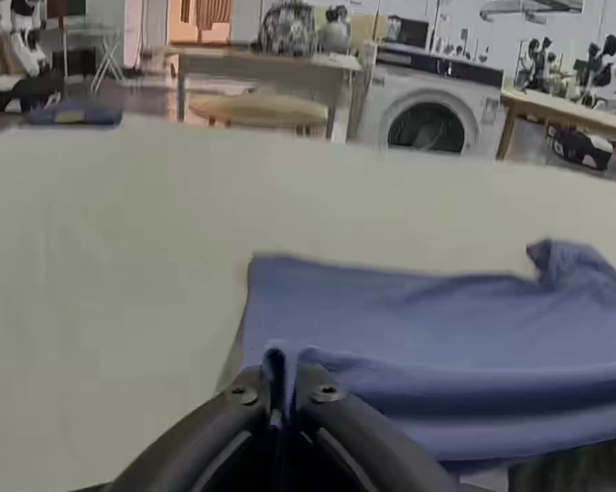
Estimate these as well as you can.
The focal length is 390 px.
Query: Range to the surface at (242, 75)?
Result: It's about 1571 millimetres away.
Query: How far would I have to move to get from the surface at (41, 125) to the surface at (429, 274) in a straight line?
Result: Straight line: 975 millimetres.
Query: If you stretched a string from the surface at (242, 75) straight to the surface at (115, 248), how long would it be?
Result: Approximately 1332 millimetres.
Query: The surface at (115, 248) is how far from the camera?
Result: It's roughly 474 millimetres from the lens.
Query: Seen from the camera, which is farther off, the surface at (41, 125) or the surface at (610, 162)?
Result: The surface at (610, 162) is the farther one.
